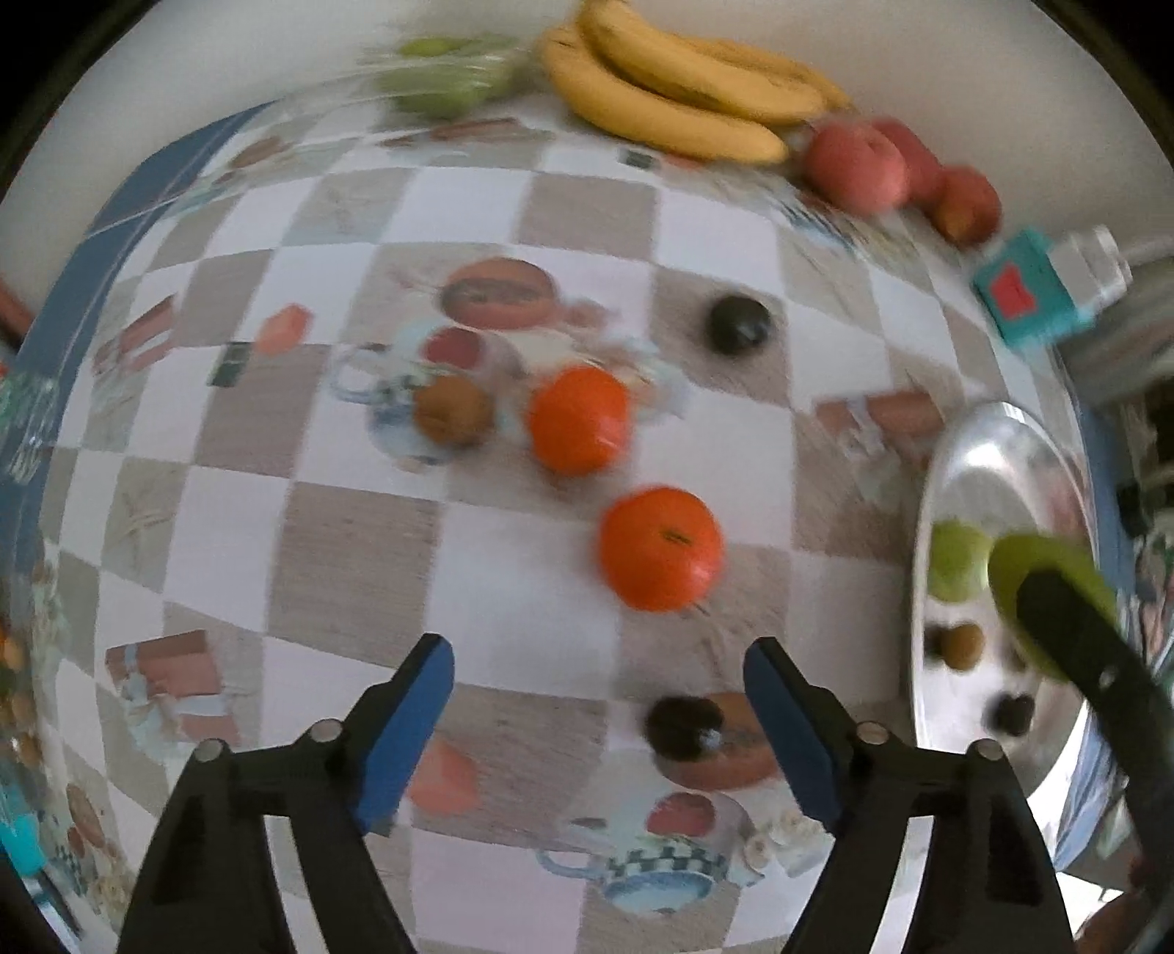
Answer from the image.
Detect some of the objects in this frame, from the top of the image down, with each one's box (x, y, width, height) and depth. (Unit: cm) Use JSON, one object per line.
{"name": "black olive", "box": [706, 295, 67, 61], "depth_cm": 16.1}
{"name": "green fruit", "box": [927, 519, 64, 84], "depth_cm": 14.0}
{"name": "black olive", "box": [644, 696, 80, 66], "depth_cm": 13.0}

